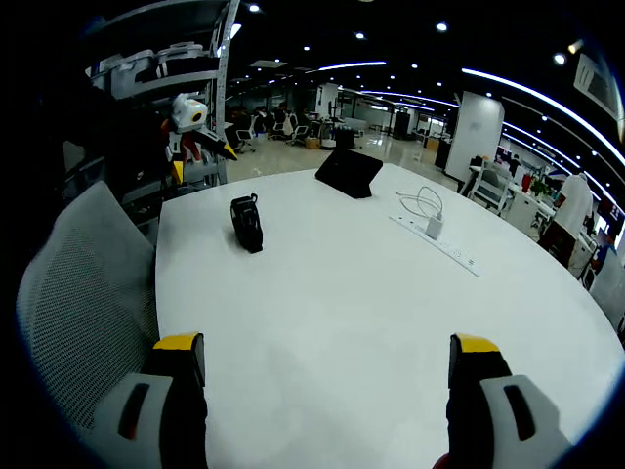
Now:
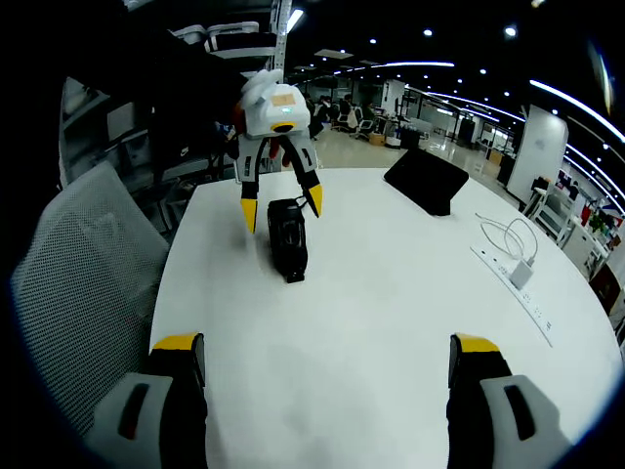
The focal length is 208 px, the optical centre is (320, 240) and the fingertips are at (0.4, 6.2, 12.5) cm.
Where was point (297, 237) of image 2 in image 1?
[254, 219]
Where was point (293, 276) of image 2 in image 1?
[255, 249]
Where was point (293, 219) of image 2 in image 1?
[250, 208]
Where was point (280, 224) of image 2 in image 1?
[242, 212]
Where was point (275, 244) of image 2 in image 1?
[240, 229]
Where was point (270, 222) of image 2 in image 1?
[233, 214]
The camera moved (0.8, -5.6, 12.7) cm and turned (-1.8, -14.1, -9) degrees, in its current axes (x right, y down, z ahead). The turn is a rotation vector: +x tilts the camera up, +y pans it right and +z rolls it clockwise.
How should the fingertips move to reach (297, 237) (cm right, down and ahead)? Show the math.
In image 1: (254, 219)
Lens distortion: small
Corrected for the turn = (254, 219) rotated by (1.8, 14.1, 9) degrees = (311, 208)
Disparity in y = 208 - 237 = -29 px
Pixels from centre = 208 - 240 = -32 px
Depth = (focal length × move down - pixels from centre × move ahead) / disparity = (208 × (-5.6) - (-32) × 12.7) / (-29) = (-1164.8 - (-406.4)) / (-29) = -758.4 / (-29) = 26.2 cm
Right of the camera = (x - centre x) × depth / focal length = (297 - 320) × 26.2 / 208 = -2.9 cm
Down from the camera = (y - centre y) × depth / focal length = (237 - 240) × 26.2 / 208 = -0.4 cm
From the fingertips = (right, down, depth) - fingertips = (-2.9, -0.4, 26.2) - (0.4, 6.2, 12.5) = (-3.3, -6.6, 13.7) cm
Between the fingers? no
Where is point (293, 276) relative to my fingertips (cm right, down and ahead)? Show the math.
In image 1: (255, 249)
Lens distortion: small
Corrected for the turn = (255, 249) rotated by (1.8, 14.1, 9) degrees = (308, 236)
Disparity in y = 236 - 276 = -40 px
Pixels from centre = 236 - 240 = -4 px
Depth = (focal length × move down - pixels from centre × move ahead) / disparity = (208 × (-5.6) - (-4) × 12.7) / (-40) = (-1164.8 - (-50.8)) / (-40) = -1114 / (-40) = 27.9 cm
Right of the camera ≈ -3.6 cm
Down from the camera ≈ 5.0 cm
From the fingertips = (right, down, depth) - fingertips = (-3.6, 5.0, 27.9) - (0.4, 6.2, 12.5) = (-4.0, -1.2, 15.4) cm
Between the fingers? no
